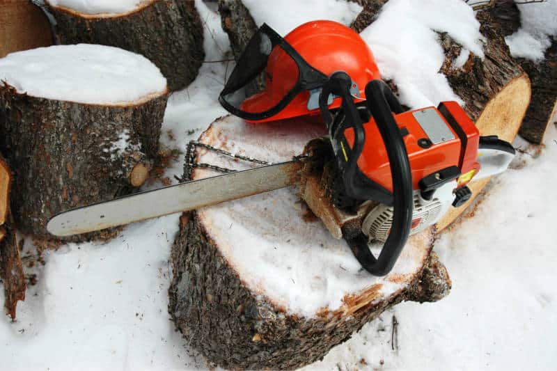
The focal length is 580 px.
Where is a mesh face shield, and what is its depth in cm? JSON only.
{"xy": [276, 78], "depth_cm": 113.0}
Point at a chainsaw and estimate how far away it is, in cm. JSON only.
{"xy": [335, 167], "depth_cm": 98.8}
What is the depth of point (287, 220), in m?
1.064
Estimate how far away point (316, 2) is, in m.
1.464
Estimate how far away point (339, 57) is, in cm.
109.6
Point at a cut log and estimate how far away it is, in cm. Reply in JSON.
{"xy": [278, 266], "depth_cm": 100.7}
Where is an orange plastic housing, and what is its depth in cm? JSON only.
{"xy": [416, 153], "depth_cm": 90.4}
